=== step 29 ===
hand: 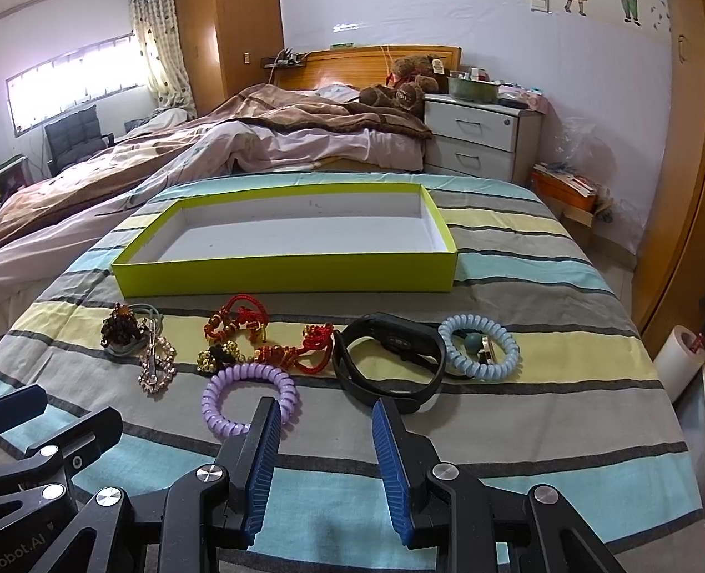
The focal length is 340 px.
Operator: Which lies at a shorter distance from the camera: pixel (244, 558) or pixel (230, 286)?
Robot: pixel (244, 558)
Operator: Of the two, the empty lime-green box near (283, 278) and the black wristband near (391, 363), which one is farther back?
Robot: the empty lime-green box
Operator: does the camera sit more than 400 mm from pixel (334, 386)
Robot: nope
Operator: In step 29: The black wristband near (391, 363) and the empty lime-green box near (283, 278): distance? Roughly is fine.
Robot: ~100 mm
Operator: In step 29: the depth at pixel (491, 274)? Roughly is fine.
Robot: ~267 mm
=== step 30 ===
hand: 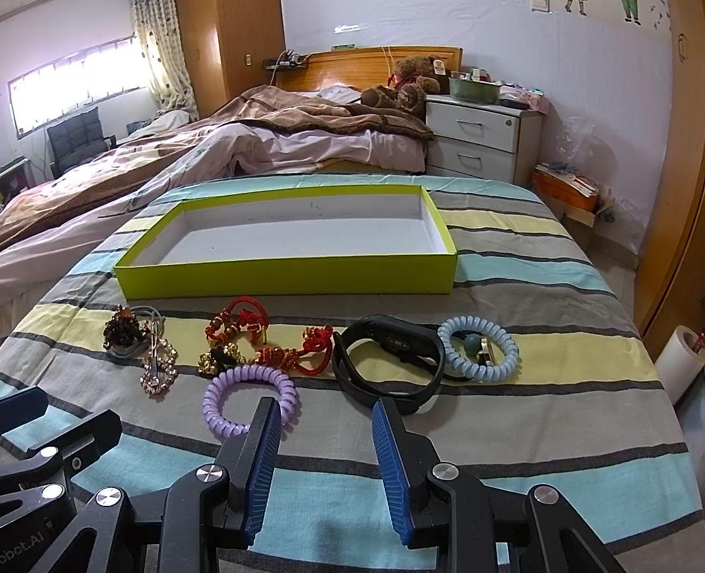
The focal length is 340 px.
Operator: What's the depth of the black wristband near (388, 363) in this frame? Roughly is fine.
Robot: ~197 mm
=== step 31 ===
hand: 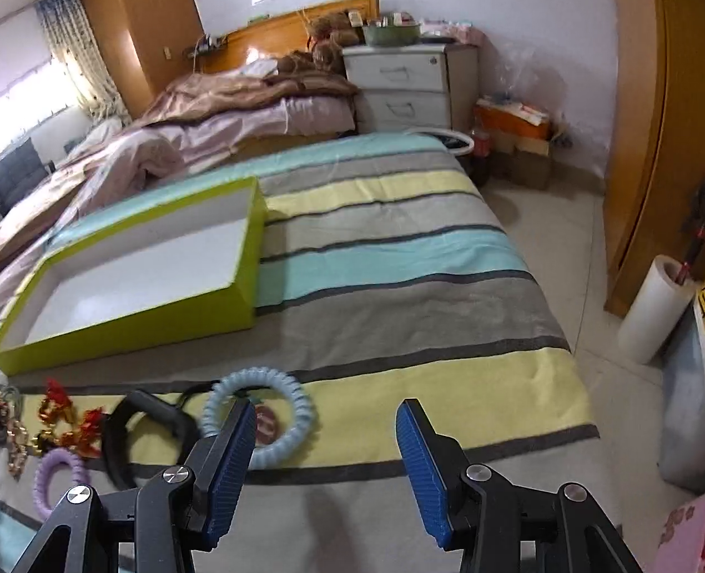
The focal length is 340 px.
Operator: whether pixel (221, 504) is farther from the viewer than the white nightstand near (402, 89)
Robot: nope
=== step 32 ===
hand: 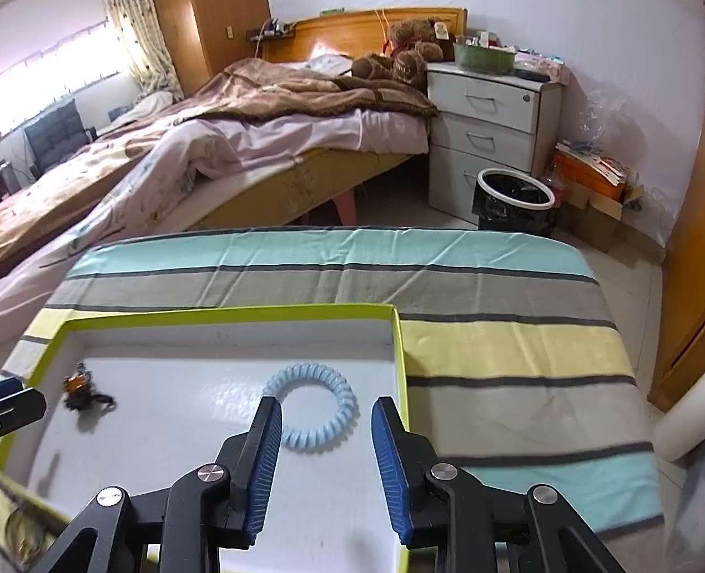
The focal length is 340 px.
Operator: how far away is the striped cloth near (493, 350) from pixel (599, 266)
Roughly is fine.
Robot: ~1164 mm
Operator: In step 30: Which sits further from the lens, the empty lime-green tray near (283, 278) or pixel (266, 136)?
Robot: pixel (266, 136)
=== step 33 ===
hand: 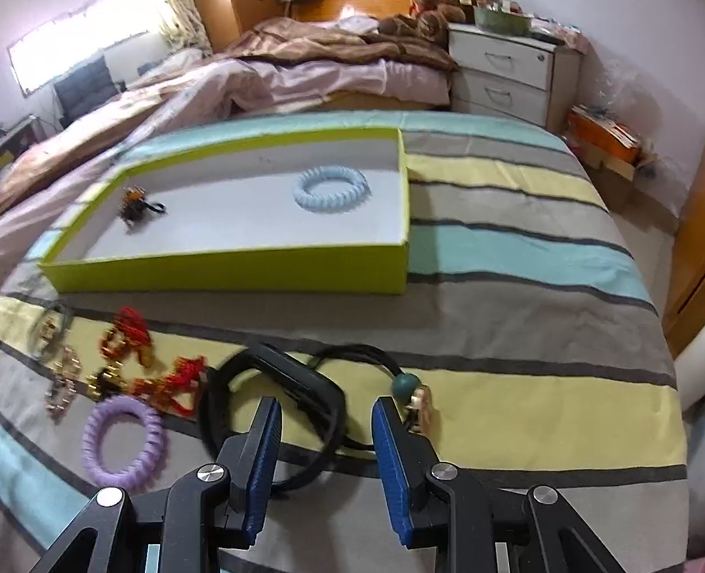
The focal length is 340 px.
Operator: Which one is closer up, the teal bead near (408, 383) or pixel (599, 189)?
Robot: the teal bead near (408, 383)
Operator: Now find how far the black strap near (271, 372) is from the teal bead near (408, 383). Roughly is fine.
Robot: ~55 mm
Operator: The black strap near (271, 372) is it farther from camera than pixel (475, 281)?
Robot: nope
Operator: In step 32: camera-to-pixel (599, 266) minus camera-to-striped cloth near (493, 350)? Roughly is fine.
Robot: ~816 mm
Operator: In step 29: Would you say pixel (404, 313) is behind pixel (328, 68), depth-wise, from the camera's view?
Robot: nope
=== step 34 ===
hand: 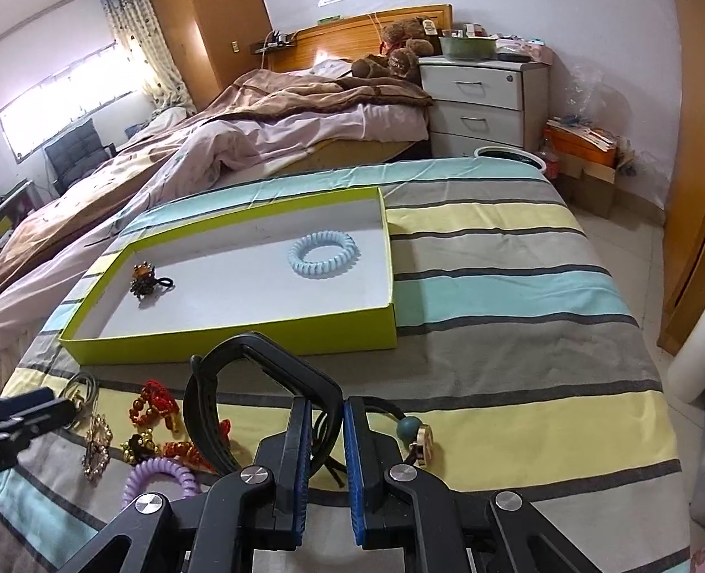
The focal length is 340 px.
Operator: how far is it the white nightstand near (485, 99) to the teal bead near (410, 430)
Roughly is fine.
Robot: ~1189 mm
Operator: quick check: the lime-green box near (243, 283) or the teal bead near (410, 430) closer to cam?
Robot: the teal bead
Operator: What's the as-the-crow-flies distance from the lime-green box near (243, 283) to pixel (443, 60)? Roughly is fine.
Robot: ~1171 mm
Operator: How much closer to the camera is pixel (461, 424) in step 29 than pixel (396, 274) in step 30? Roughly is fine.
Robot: 80 mm
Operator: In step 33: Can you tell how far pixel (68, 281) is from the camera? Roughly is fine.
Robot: ~192 mm
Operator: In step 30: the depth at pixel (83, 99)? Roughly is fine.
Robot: ~1819 mm
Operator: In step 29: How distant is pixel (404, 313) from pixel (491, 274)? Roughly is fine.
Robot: ~94 mm
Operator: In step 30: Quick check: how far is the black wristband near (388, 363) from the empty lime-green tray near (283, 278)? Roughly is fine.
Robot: ~99 mm
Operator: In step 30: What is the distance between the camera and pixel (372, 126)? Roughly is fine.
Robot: ~1178 mm
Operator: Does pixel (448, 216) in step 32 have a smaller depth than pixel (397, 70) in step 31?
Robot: nope
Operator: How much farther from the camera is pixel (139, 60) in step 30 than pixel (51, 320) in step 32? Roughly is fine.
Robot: 1723 mm
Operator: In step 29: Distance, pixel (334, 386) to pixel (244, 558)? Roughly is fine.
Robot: ~103 mm
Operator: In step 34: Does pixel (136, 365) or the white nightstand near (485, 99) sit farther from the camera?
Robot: the white nightstand near (485, 99)
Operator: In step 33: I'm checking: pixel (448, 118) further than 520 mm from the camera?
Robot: nope
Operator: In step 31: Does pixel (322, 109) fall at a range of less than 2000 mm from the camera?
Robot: yep
